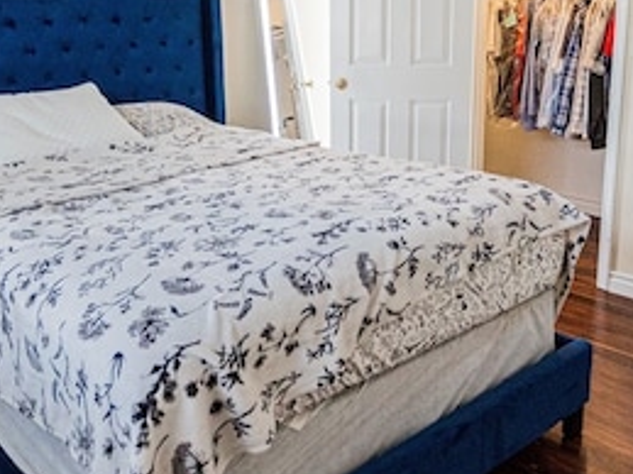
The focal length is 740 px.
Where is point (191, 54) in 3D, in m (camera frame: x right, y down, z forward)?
(-0.62, -0.90, 3.56)

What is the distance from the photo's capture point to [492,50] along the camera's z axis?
448cm

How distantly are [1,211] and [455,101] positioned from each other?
7.85 ft

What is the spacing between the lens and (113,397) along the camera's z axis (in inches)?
53.3

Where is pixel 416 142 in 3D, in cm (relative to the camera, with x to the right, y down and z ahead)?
(52, -51, 387)

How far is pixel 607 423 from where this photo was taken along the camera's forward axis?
2.50 m

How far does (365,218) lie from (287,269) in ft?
1.17

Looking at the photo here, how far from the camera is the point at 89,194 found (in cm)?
217

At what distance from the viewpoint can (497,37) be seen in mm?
4462

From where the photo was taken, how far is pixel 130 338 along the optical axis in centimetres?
138

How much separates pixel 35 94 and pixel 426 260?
1857 mm

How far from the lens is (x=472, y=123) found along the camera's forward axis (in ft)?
12.2

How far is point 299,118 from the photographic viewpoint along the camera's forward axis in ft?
13.6

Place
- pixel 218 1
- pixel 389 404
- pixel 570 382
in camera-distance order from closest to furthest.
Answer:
1. pixel 389 404
2. pixel 570 382
3. pixel 218 1

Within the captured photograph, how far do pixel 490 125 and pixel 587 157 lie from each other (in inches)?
26.7

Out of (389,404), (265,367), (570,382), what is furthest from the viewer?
(570,382)

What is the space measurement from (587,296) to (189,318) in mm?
2547

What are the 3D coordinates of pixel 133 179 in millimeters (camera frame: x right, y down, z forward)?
(-585, -190, 2345)

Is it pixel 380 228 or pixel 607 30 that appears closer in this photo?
pixel 380 228

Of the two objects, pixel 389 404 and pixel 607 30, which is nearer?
pixel 389 404

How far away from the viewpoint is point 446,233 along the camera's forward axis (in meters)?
1.89

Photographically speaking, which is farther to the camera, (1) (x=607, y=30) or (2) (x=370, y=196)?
(1) (x=607, y=30)

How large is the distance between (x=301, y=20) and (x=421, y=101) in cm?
87
